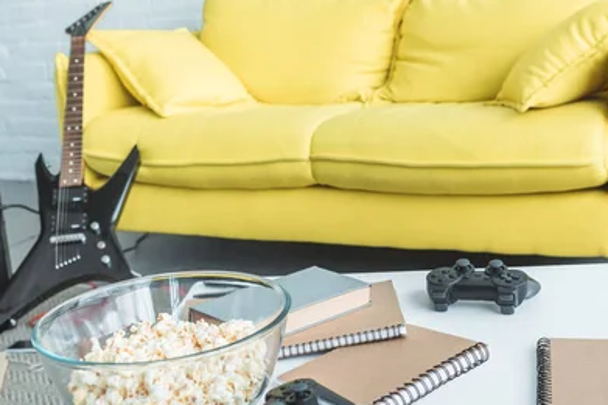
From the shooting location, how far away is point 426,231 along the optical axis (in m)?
2.13

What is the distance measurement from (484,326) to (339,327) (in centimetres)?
19

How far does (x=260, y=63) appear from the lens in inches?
109

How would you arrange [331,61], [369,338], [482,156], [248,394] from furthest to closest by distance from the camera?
[331,61] → [482,156] → [369,338] → [248,394]

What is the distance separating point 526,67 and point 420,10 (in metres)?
0.62

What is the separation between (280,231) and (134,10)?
5.26 feet

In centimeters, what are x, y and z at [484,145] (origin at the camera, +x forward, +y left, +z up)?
(199, -43, 13)

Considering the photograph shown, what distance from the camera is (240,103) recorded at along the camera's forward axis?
106 inches

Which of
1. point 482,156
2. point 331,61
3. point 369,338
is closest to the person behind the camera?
point 369,338

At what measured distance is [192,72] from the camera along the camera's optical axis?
2.61 meters

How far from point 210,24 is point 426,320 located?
6.50ft

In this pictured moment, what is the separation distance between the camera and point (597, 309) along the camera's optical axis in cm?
110

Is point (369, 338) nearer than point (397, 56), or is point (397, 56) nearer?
point (369, 338)

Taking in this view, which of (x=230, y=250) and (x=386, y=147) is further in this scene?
(x=230, y=250)

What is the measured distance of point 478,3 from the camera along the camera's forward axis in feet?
8.17

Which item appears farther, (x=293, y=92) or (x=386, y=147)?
(x=293, y=92)

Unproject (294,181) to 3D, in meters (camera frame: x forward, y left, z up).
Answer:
(2.25, 0.02, 0.06)

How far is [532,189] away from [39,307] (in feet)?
4.33

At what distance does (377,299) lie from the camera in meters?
1.17

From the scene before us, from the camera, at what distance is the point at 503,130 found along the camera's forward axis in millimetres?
1997

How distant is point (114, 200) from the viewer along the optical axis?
85.5 inches

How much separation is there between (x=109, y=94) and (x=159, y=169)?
42 cm

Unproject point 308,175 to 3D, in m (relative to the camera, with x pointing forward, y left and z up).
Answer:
(2.23, -0.01, 0.07)
